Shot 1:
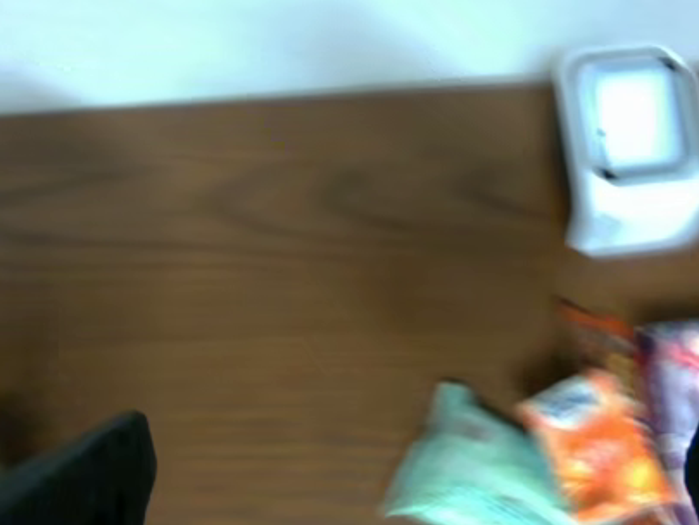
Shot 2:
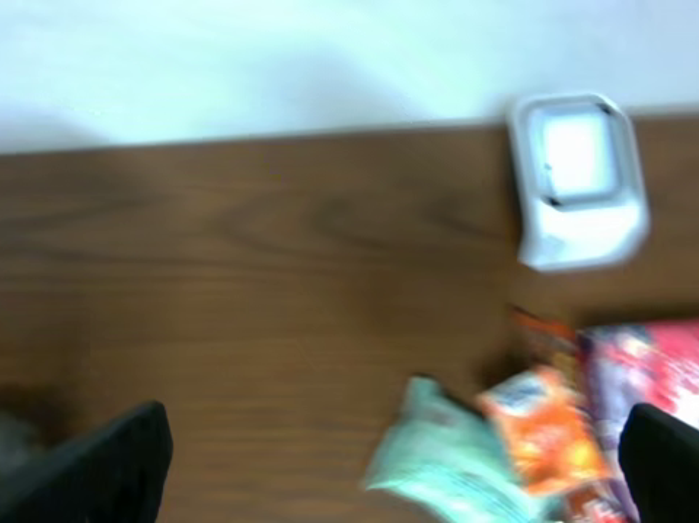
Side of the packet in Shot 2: right.
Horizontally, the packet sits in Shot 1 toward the right.
